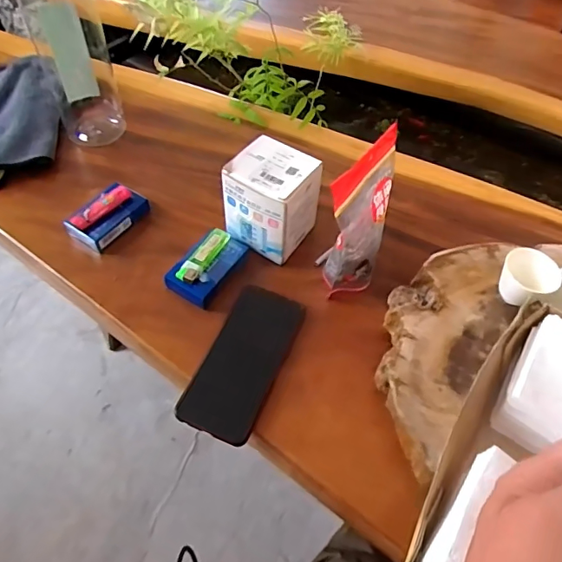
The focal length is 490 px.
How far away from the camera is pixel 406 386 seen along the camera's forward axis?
1.522 ft

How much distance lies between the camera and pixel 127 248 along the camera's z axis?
612 mm

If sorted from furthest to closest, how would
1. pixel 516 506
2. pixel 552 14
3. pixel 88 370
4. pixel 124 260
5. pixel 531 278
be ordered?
pixel 552 14 > pixel 88 370 > pixel 124 260 > pixel 531 278 > pixel 516 506

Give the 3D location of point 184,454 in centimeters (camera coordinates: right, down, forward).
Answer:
(-22.3, 39.7, 120.2)

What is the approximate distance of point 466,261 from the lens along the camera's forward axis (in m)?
0.553

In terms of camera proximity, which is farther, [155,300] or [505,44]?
[505,44]

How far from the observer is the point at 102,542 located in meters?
1.105

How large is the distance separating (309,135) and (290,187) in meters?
0.272

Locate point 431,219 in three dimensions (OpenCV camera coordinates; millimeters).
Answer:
(208, -85, 660)

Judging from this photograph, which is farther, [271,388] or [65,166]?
[65,166]

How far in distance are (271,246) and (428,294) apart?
18.7 cm

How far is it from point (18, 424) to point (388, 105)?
1128 millimetres

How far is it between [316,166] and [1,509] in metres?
1.039

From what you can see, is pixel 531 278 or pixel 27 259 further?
pixel 27 259

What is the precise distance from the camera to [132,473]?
117.9 centimetres

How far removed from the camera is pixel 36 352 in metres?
1.336

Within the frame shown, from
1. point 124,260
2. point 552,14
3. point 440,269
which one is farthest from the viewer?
point 552,14

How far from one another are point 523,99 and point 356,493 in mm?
710

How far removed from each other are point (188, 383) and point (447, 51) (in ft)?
2.768

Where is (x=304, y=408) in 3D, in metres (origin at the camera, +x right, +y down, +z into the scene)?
(0.025, 0.123, 0.503)

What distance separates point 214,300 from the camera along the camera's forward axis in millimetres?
561

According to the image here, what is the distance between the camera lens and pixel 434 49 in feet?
3.099

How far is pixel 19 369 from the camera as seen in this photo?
131.3cm
